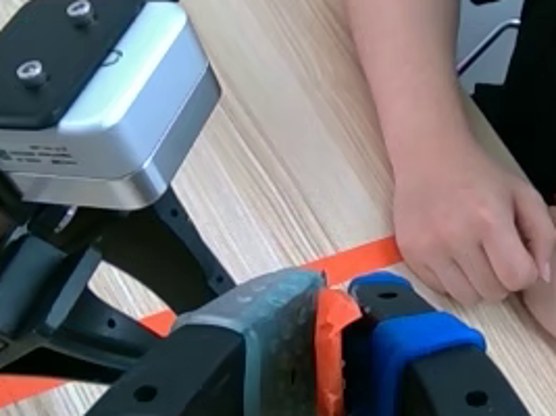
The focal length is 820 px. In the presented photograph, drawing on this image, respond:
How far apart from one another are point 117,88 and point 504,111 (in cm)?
58.7

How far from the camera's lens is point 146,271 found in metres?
0.273

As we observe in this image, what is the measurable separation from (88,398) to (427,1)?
0.372 meters

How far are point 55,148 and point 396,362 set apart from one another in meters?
0.102

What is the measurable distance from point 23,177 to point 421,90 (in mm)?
414

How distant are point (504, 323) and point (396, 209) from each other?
10.8 centimetres

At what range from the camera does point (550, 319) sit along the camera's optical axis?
531mm

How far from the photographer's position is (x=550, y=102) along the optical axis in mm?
641

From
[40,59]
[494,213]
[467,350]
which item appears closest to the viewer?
[467,350]

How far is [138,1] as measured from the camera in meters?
0.190

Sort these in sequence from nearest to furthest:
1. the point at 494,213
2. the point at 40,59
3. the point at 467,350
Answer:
1. the point at 467,350
2. the point at 40,59
3. the point at 494,213

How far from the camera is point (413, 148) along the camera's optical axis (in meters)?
0.556

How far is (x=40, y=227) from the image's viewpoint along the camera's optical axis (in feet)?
0.766

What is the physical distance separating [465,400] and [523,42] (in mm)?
629

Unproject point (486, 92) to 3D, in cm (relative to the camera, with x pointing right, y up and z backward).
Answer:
(20.6, 11.4, -79.7)

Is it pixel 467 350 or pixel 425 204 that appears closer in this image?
pixel 467 350

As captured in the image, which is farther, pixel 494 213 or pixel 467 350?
pixel 494 213

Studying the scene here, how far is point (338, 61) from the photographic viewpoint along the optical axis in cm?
62.7

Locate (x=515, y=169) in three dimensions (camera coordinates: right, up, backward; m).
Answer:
(0.188, 0.031, -0.631)

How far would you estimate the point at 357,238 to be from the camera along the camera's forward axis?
0.537m

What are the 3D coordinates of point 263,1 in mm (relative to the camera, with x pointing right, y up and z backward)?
(-8, 154, -635)

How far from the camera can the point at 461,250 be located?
19.68 inches
